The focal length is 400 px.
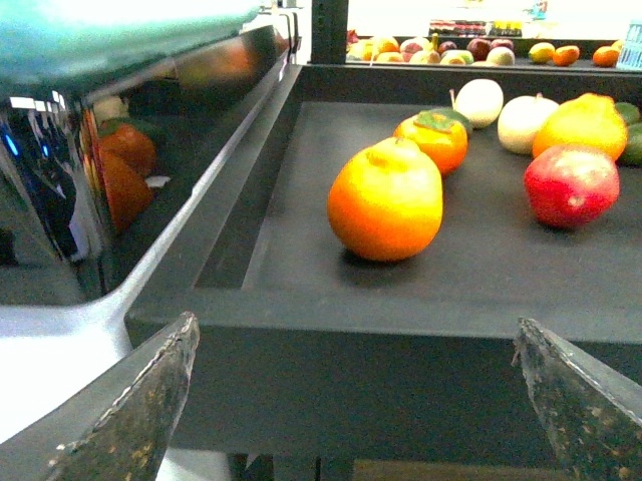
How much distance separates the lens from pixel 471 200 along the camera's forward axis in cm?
41.6

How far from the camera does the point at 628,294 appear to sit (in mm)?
290

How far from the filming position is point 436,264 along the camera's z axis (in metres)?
0.307

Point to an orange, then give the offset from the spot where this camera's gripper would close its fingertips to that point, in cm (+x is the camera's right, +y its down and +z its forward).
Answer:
(387,198), offset (3.7, -5.2, 17.0)

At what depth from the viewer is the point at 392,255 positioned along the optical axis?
29.0cm

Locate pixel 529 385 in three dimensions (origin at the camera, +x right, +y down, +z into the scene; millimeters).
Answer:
(49, 33, 94)

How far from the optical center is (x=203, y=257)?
0.205m

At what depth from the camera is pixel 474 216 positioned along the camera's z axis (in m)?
0.382

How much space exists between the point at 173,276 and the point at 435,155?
0.328m

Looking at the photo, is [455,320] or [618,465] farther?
[455,320]

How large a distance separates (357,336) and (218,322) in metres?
0.058

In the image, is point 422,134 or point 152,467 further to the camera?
point 422,134

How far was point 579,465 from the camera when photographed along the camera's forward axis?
0.079m

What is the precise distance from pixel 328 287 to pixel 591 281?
0.662 ft

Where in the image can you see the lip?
(401, 313)

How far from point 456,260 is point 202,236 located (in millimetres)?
196

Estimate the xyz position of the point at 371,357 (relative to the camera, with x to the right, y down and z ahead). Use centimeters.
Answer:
(2.2, 4.8, 17.2)

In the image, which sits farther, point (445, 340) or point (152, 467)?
point (445, 340)

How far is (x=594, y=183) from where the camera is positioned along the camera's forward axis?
33.1 cm
